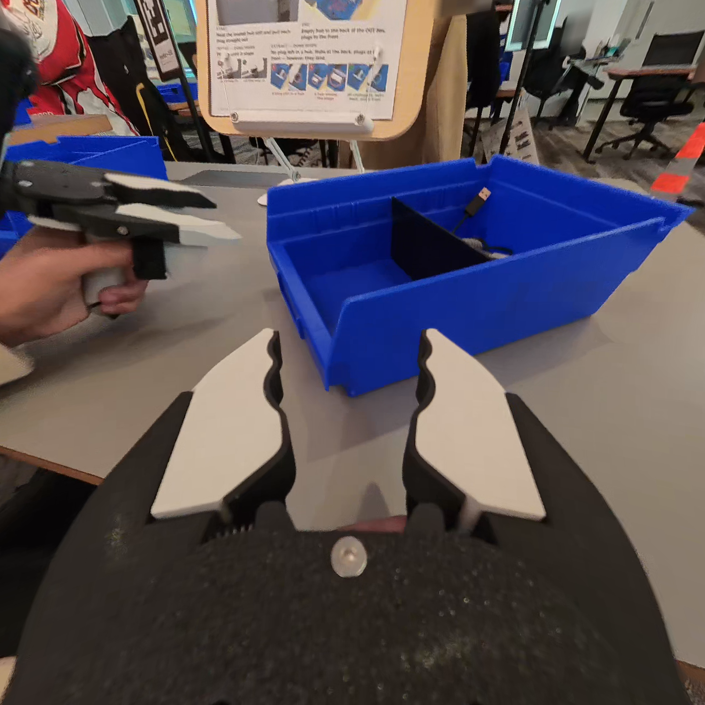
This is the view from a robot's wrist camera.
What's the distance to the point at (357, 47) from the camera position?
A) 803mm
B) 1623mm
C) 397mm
C)
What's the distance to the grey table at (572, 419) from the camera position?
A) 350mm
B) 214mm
B)
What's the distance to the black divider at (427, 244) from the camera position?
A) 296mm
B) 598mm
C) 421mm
A)
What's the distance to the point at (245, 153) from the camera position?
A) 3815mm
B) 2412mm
A)
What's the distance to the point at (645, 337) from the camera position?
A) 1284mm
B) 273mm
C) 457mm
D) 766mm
B)
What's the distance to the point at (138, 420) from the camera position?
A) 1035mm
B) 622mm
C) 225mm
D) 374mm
C)
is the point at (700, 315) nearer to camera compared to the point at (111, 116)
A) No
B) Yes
B)
